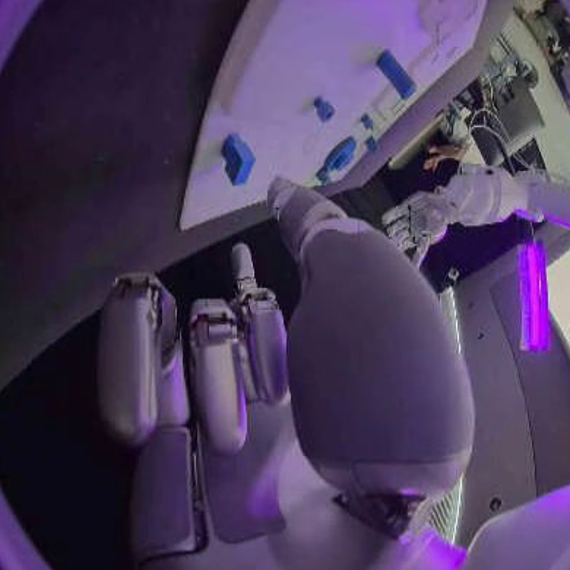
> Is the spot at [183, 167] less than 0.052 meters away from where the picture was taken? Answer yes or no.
no
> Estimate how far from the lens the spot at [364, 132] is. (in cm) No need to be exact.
From the lens, the spot at [364, 132] is about 27 centimeters away.
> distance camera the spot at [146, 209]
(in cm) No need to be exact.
From where the picture was taken, the spot at [146, 209] is about 13 centimeters away.
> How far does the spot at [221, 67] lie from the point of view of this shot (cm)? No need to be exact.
The distance from the camera to the spot at [221, 67] is 7 centimeters.
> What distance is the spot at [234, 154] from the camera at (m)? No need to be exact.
The spot at [234, 154] is at a depth of 0.12 meters.
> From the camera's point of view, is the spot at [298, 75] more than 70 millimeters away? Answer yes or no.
yes
